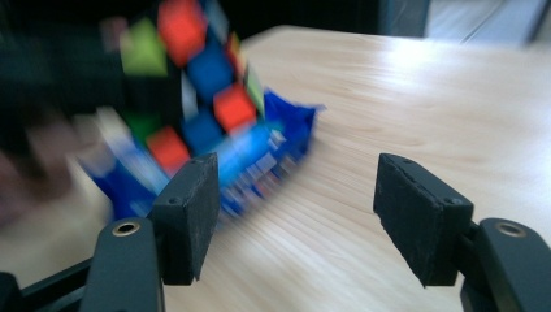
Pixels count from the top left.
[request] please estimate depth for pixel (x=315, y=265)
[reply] Its depth is about 7.4 in.
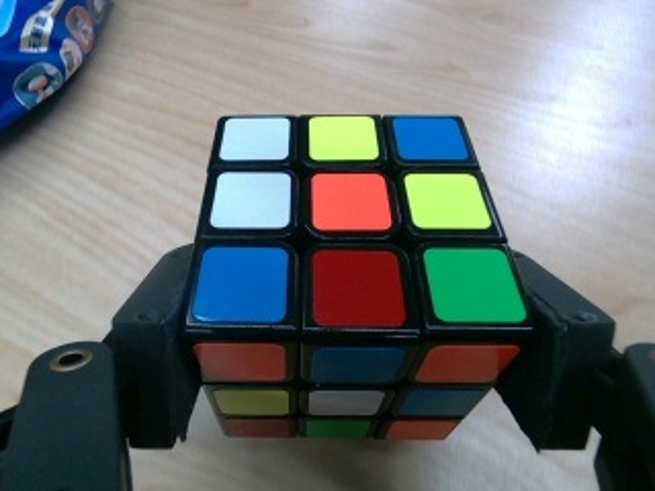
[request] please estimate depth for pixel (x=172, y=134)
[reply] Its depth is about 7.5 in.
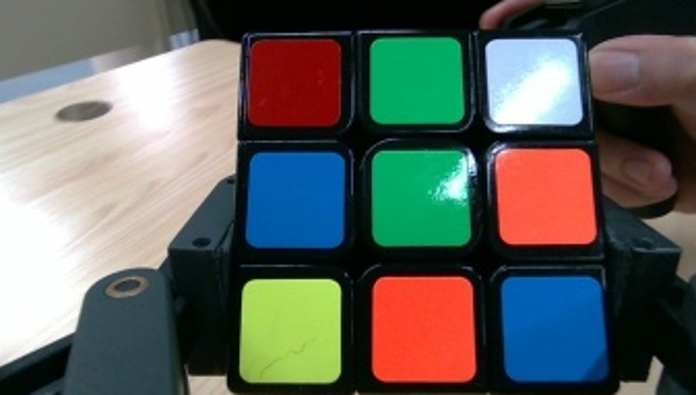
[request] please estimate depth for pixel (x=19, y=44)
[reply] Its depth is about 55.8 in.
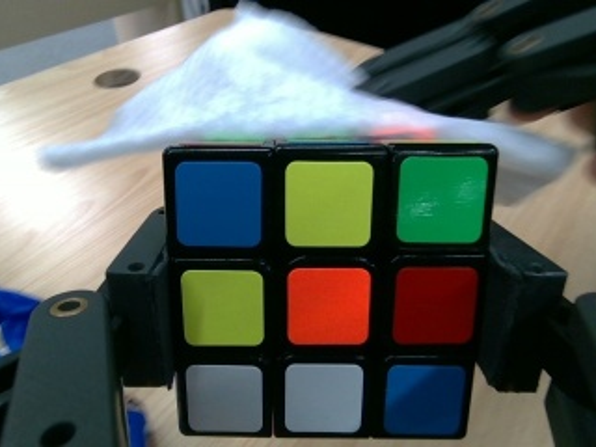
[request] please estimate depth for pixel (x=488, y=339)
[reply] Its depth is about 2.8 in.
